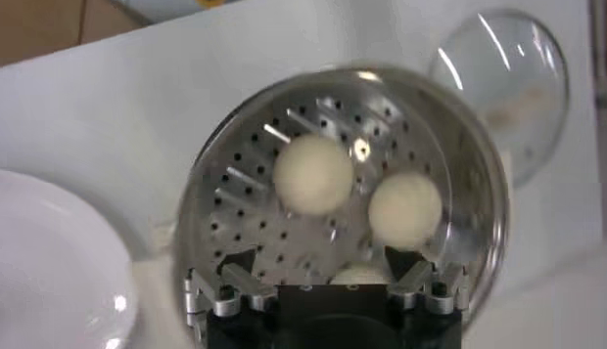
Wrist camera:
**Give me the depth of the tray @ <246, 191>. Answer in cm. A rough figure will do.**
31 centimeters

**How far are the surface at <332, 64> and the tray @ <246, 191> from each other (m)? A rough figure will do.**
0.25 meters

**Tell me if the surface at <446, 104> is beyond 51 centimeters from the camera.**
no

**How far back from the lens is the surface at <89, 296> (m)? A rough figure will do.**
0.42 meters

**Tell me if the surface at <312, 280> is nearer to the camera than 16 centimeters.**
no

